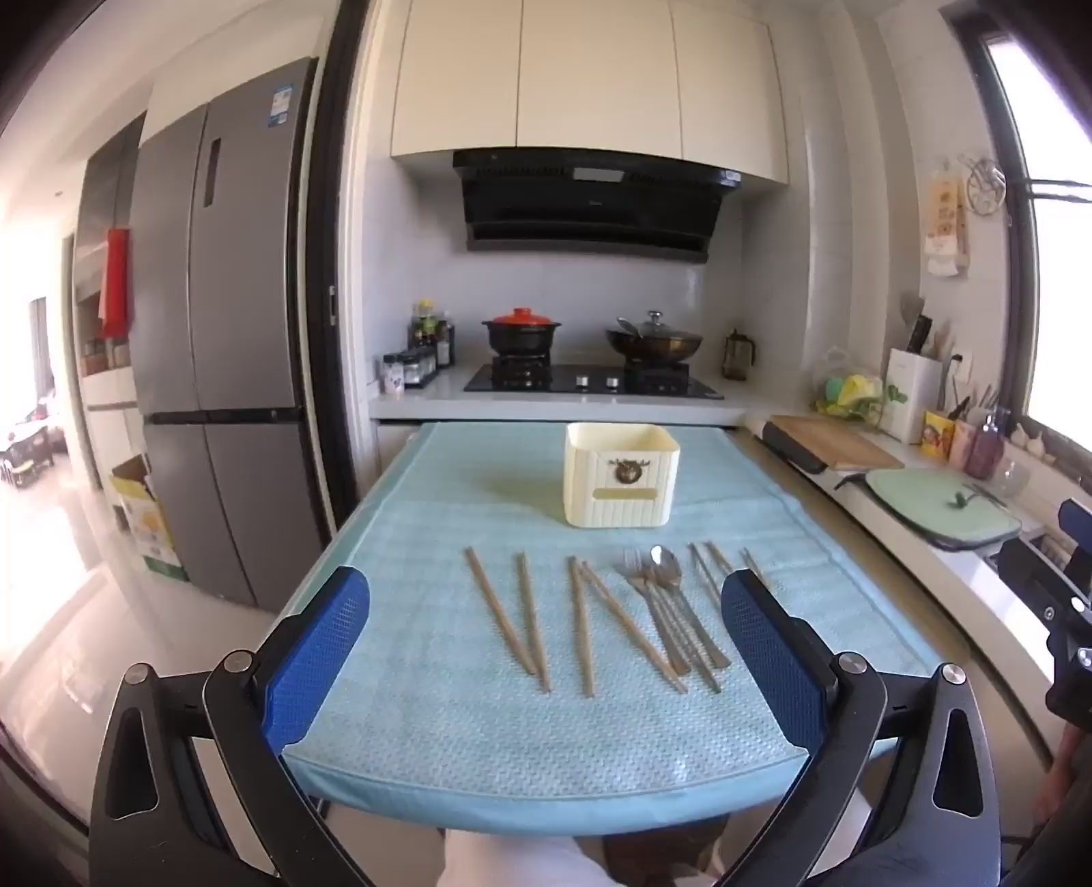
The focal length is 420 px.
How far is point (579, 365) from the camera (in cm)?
152.2
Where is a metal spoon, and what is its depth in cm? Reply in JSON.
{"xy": [665, 565], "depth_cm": 50.7}
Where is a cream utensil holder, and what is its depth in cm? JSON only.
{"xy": [620, 469], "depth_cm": 58.5}
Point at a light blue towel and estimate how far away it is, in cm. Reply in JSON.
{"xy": [434, 728], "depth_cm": 29.9}
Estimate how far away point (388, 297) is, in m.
1.168
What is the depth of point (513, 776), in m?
0.261
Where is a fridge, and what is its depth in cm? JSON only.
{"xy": [213, 337], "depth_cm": 92.4}
